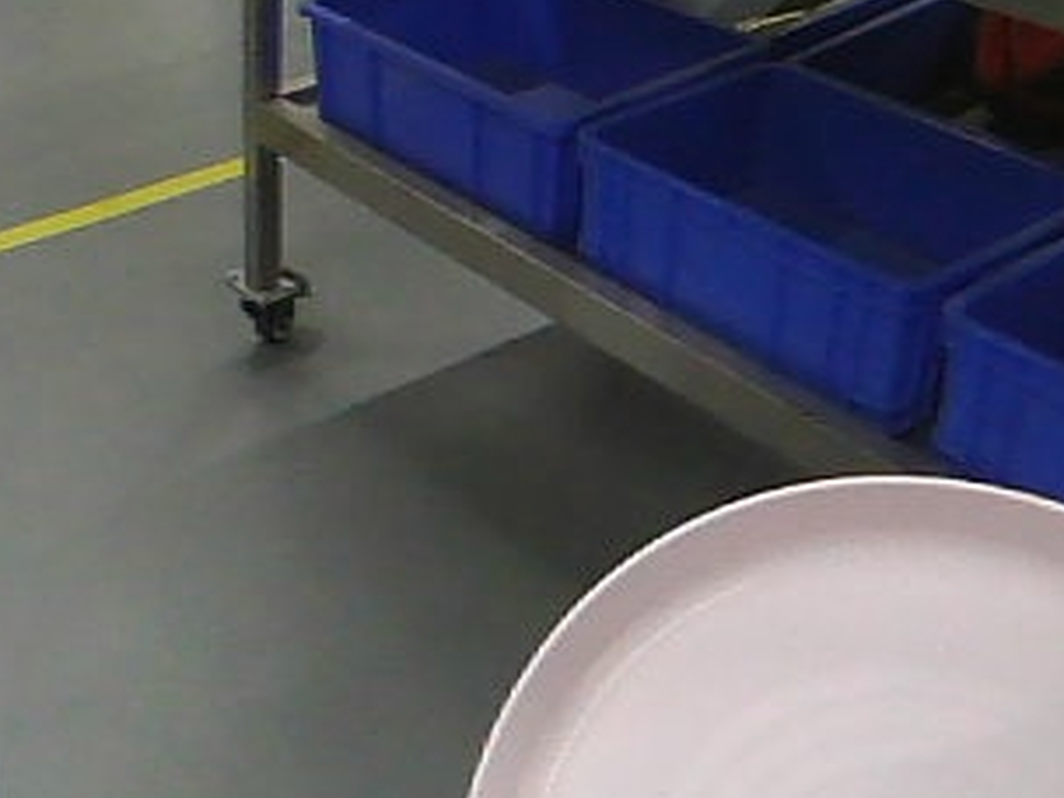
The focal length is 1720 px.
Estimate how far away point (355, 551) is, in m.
2.060
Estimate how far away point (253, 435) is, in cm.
224.8
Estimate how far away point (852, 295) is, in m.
1.618
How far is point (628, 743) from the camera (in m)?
0.365
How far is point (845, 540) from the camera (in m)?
0.369
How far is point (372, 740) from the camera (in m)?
1.804
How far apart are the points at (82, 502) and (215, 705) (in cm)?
38.8
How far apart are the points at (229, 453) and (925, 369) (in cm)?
93.7
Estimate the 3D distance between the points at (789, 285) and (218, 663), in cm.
75.3
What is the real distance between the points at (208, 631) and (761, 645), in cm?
165.6
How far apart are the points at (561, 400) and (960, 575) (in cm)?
198.8
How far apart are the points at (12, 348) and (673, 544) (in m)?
2.160
